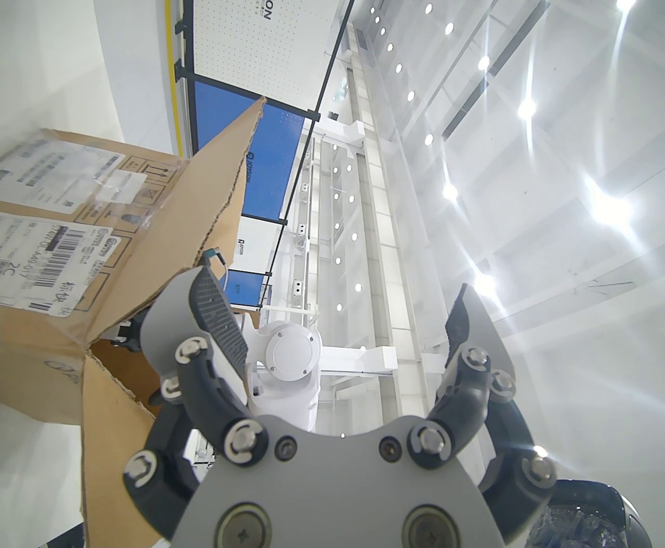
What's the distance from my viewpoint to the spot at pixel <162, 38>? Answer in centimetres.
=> Approximately 147.6 centimetres
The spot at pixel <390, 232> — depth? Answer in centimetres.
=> Approximately 676.4 centimetres
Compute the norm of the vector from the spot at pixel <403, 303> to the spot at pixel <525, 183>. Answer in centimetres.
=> Approximately 341.7 centimetres
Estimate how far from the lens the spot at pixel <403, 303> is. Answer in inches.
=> Approximately 240.3 inches
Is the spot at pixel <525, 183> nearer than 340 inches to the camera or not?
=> Yes
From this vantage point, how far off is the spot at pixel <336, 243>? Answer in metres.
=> Approximately 7.682 metres
